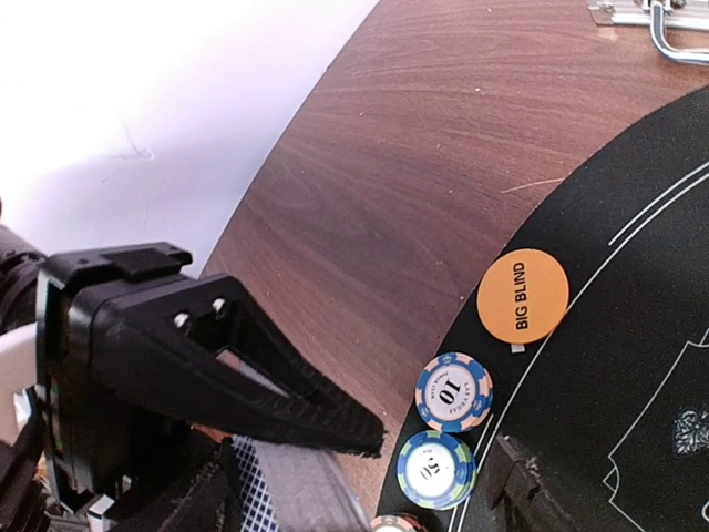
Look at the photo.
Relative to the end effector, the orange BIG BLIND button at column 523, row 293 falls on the right.
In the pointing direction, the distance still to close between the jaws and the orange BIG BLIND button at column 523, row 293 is 8.9 centimeters.
